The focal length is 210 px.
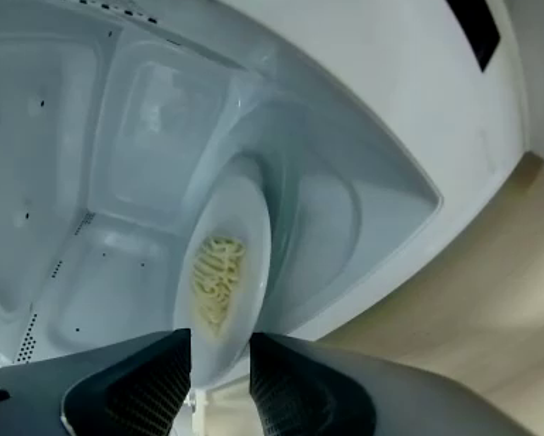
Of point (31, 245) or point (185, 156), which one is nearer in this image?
point (31, 245)

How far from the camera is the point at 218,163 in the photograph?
0.269 metres

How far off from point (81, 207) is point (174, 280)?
7.31 inches

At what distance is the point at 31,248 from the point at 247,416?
0.953ft

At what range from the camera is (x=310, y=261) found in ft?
0.345

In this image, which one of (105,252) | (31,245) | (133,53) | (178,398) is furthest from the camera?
(105,252)

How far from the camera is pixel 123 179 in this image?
0.864ft

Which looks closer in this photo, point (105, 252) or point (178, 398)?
point (178, 398)

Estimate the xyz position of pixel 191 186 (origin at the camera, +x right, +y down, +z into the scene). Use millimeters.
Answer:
(-121, -49, 306)

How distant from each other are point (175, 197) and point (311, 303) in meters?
0.283

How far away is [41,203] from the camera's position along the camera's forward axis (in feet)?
0.488

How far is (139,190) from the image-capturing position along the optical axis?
0.283 m

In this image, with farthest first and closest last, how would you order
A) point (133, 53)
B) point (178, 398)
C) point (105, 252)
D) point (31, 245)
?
1. point (105, 252)
2. point (133, 53)
3. point (31, 245)
4. point (178, 398)

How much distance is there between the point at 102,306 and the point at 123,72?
0.295 metres

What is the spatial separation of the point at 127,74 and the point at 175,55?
0.203 ft

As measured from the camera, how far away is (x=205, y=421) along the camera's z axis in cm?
18.6

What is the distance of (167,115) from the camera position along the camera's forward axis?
0.236 meters

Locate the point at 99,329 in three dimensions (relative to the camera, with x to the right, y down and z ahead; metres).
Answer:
(-0.199, 0.137, 0.184)

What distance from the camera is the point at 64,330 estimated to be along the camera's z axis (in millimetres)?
149

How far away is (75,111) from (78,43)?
7.8cm

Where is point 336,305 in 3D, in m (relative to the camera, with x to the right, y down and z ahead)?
(0.029, 0.037, 0.090)

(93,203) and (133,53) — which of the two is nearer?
(133,53)

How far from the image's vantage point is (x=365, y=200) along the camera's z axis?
0.089 meters
